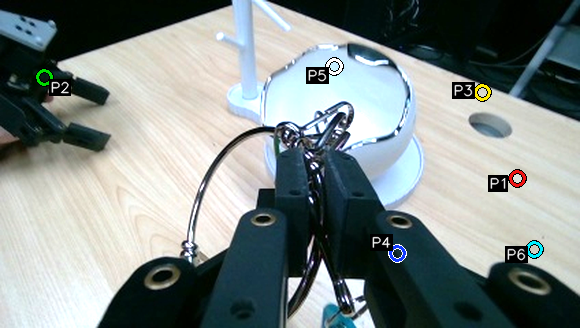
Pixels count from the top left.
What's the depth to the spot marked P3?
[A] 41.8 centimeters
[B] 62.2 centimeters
A

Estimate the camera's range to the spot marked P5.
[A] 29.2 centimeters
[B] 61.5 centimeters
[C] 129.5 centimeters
A

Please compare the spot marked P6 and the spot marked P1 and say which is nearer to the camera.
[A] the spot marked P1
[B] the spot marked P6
B

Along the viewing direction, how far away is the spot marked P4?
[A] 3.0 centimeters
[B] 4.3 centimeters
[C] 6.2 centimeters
C

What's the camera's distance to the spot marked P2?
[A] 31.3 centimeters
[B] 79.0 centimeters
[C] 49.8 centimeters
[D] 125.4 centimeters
A

